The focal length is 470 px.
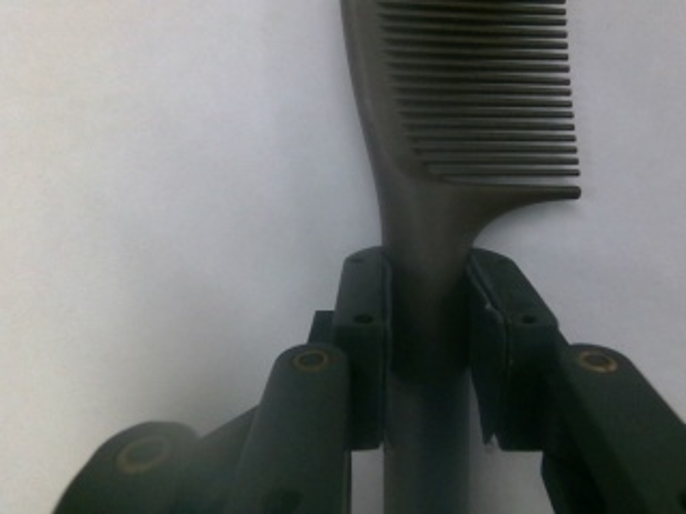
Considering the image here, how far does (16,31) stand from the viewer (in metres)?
0.136

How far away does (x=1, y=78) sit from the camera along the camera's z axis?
13.7 centimetres

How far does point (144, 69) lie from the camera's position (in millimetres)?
128

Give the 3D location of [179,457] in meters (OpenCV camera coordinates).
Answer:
(-0.020, 0.024, 0.058)

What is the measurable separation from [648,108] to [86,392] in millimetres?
159

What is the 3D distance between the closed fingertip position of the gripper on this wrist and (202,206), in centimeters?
5.9

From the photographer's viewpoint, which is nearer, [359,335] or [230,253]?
[359,335]

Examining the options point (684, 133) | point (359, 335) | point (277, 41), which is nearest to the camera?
point (359, 335)

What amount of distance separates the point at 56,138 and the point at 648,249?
15.4 centimetres

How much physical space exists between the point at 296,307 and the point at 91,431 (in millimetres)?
67

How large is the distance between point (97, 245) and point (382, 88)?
0.089m

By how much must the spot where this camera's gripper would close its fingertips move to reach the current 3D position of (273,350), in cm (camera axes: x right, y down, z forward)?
(-3.6, 1.7, 0.9)

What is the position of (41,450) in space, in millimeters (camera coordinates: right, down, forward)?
(-82, 53, 134)

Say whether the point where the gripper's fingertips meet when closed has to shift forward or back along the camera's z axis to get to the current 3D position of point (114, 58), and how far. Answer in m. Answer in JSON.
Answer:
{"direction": "forward", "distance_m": 0.018}

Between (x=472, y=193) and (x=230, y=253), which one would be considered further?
(x=230, y=253)

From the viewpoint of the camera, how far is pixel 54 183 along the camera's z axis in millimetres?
133

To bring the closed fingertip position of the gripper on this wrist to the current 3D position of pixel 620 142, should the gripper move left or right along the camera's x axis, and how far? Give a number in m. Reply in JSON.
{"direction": "right", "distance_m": 0.046}

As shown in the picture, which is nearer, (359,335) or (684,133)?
(359,335)

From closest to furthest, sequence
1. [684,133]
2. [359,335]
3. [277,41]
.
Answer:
[359,335]
[684,133]
[277,41]

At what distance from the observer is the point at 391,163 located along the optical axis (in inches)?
3.40

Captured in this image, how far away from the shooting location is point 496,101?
0.084m

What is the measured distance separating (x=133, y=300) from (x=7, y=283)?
38mm

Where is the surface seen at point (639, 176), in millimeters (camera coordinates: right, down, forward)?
(68, -19, 101)

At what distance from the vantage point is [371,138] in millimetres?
89

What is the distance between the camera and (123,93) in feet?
0.423

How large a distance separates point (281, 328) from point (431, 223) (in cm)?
5.3

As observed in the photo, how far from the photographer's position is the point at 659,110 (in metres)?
0.101
